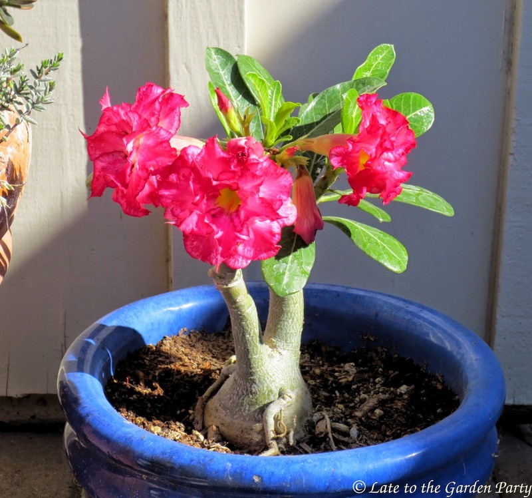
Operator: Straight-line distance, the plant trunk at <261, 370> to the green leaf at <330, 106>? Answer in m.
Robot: 0.191 metres
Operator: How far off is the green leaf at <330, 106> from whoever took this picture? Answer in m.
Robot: 0.687 metres
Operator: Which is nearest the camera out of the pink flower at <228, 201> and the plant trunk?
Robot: the pink flower
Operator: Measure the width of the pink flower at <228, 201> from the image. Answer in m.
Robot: 0.073 metres
